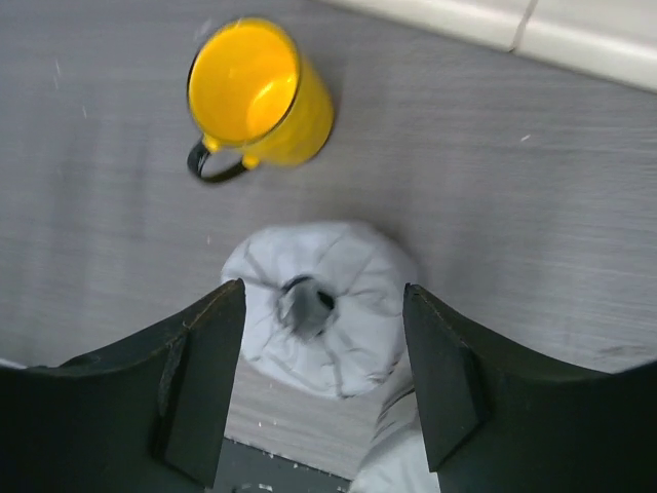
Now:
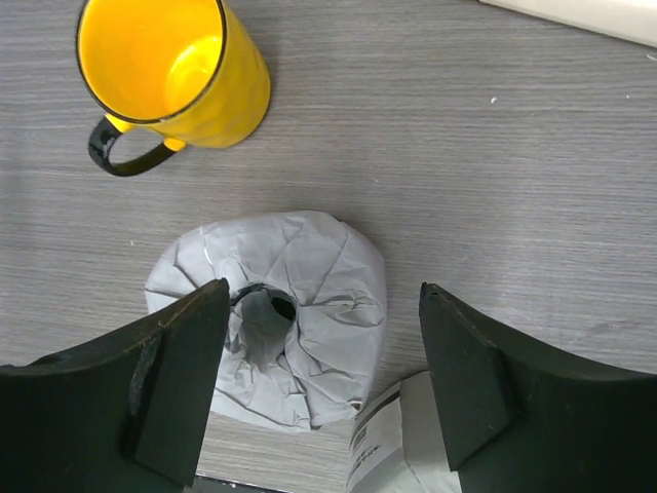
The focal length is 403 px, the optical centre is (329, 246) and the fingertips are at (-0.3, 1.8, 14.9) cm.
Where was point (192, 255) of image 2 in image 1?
[259, 250]
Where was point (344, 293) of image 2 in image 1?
[373, 288]
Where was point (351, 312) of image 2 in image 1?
[377, 304]
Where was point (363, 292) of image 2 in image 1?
[388, 289]
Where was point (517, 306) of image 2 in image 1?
[537, 323]
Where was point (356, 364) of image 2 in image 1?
[378, 345]
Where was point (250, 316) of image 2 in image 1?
[300, 300]
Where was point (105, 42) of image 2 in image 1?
[207, 81]
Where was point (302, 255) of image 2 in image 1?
[342, 255]
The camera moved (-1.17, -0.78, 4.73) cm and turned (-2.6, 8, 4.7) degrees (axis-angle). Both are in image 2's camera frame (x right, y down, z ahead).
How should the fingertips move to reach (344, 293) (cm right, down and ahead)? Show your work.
In image 1: (373, 288)
Lens distortion: small
With the camera's turn undone = (373, 288) rotated by (2.6, -8, -4.7) degrees = (319, 268)
Shift in x = 319 − 344 = -25 px
Pixels from centre = 319 − 329 = -10 px
Depth = (focal length × move right − pixels from centre × move ahead) ÷ shift = (403 × (-1.17) − (-10) × 4.73) ÷ (-25) = (-471.51 − (-47.3)) ÷ (-25) = -424.21 ÷ (-25) = 17.0 cm
Right of the camera = (x − centre x) × depth ÷ focal length = (344 − 329) × 17.0 ÷ 403 = 0.6 cm
Down from the camera = (y − centre y) × depth ÷ focal length = (293 − 246) × 17.0 ÷ 403 = 2.0 cm
From the fingertips = (right, down, depth) − fingertips = (0.6, 2.0, 17.0) − (-0.3, 1.8, 14.9) = (0.9, 0.2, 2.1) cm
Is that point where the fingertips would close? maybe
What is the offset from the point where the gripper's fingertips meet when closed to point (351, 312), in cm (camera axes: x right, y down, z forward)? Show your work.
In image 1: (377, 304)
Lens distortion: small
With the camera's turn undone = (377, 304) rotated by (2.6, -8, -4.7) degrees = (324, 283)
Shift in y = 283 − 312 = -29 px
Pixels from centre = 283 − 246 = 37 px
Depth = (focal length × move down − pixels from centre × move ahead) ÷ shift = (403 × (-0.78) − 37 × 4.73) ÷ (-29) = (-314.34 − 175.01) ÷ (-29) = -489.35 ÷ (-29) = 16.9 cm
Right of the camera = (x − centre x) × depth ÷ focal length = (351 − 329) × 16.9 ÷ 403 = 0.9 cm
Down from the camera = (y − centre y) × depth ÷ focal length = (312 − 246) × 16.9 ÷ 403 = 2.8 cm
From the fingertips = (right, down, depth) − fingertips = (0.9, 2.8, 16.9) − (-0.3, 1.8, 14.9) = (1.2, 1.0, 2.0) cm
Is that point where the fingertips would close? no
